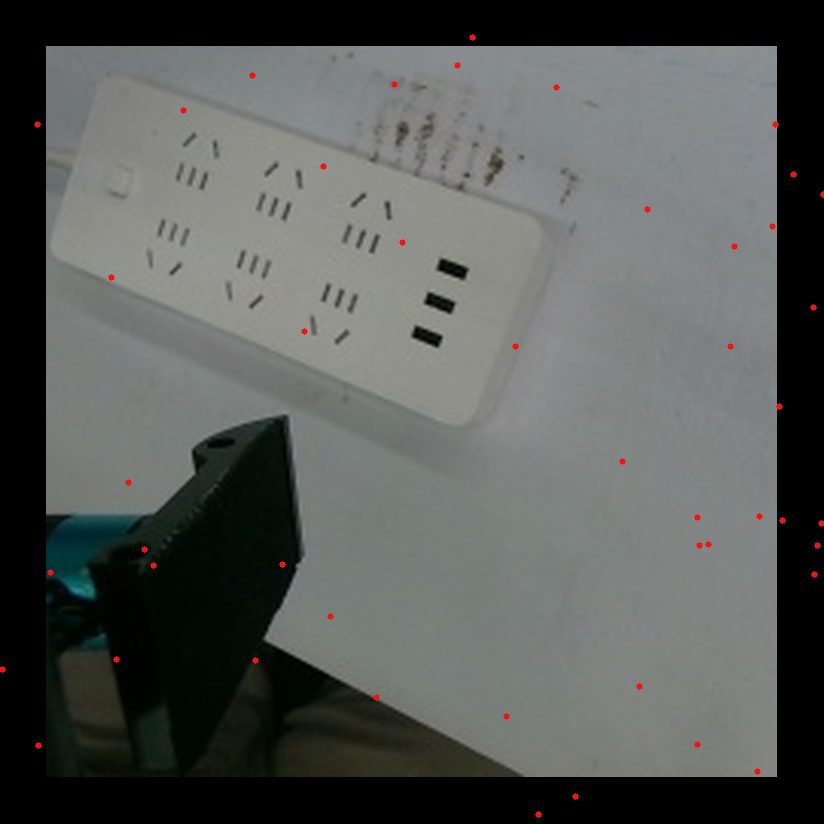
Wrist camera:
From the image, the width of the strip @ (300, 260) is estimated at 8.6 centimeters.
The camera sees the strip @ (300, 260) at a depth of 27.1 centimeters.
